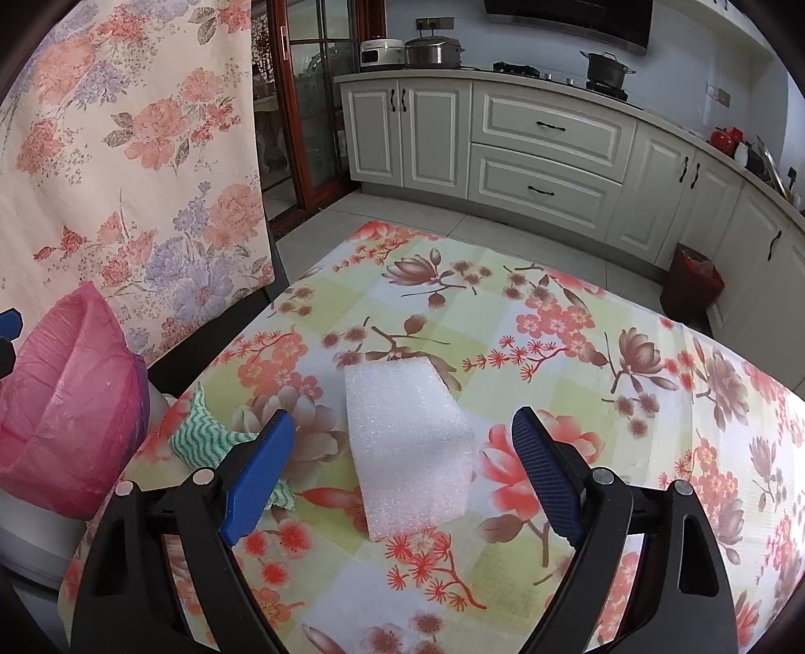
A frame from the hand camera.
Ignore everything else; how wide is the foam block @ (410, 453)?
0.052 m.
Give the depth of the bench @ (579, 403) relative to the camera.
0.185 m.
